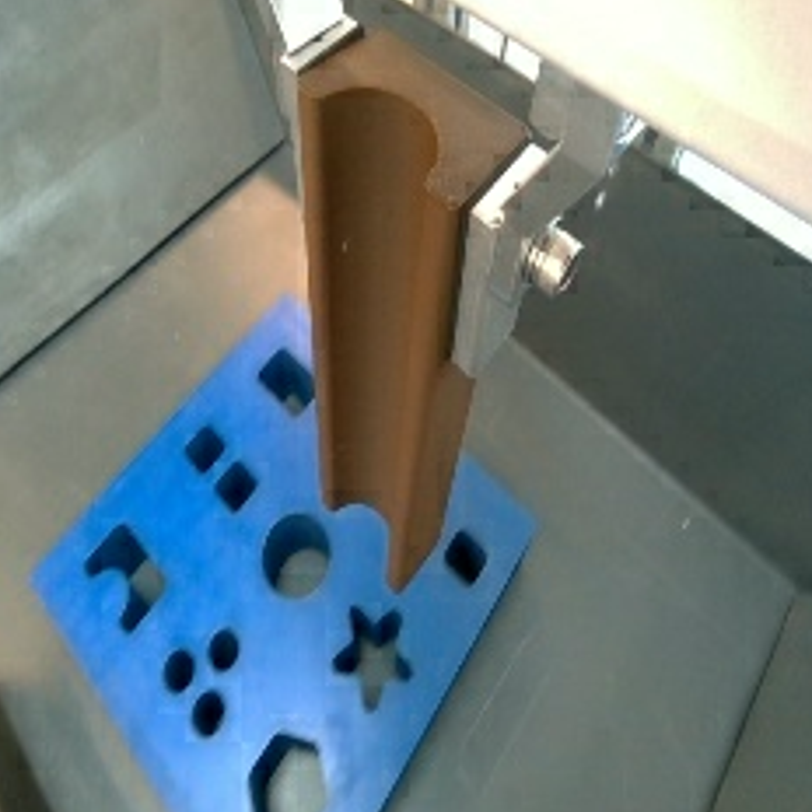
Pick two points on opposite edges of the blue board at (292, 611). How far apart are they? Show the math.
Real size ~ 23.1 cm
Edge pixels: (126, 465), (426, 729)
Size in pixels = sqrt((426 - 126)**2 + (729 - 465)**2) = 400 px
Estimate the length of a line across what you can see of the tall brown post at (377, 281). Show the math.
Real size ~ 14.4 cm
Edge pixels: (332, 505), (423, 56)
Size in pixels = sqrt((423 - 332)**2 + (505 - 56)**2) = 458 px
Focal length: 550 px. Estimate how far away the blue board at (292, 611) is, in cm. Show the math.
Depth = focal length * real size / size in pixels = 550 * 23.1 / 400 = 31.8 cm
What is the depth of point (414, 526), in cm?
18.8
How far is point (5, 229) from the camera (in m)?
0.461
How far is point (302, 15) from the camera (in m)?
0.124
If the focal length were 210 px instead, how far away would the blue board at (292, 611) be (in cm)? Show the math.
Depth = focal length * real size / size in pixels = 210 * 23.1 / 400 = 12.1 cm
